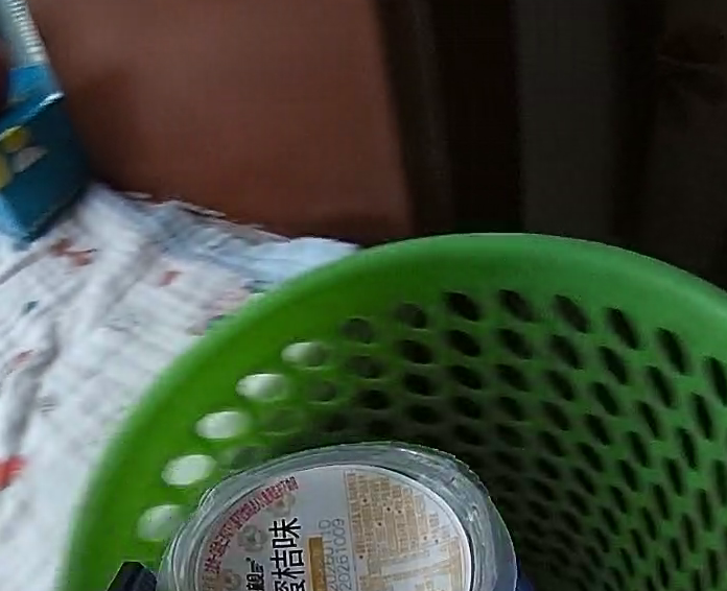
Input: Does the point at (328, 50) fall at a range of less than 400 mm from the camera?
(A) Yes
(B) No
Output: (A) Yes
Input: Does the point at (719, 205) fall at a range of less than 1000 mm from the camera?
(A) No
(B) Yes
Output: (B) Yes
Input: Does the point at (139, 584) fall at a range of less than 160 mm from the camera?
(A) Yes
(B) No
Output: (A) Yes
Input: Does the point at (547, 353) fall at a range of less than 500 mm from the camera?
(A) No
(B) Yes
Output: (B) Yes
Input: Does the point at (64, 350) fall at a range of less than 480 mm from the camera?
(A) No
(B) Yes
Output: (B) Yes
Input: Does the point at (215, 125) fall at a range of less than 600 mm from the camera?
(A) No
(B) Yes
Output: (B) Yes
